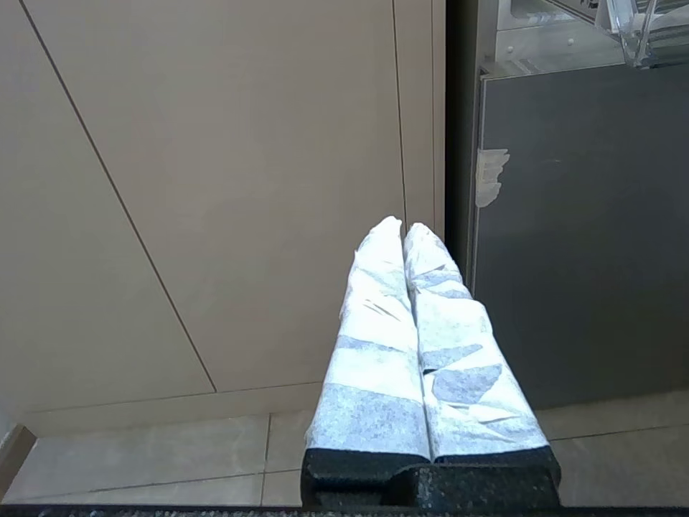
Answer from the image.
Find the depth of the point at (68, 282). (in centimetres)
86.1 centimetres
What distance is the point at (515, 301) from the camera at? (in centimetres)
82.7 centimetres
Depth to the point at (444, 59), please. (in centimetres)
64.6 centimetres
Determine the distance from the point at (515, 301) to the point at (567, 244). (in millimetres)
140 millimetres
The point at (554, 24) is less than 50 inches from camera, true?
yes
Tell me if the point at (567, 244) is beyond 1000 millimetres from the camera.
no
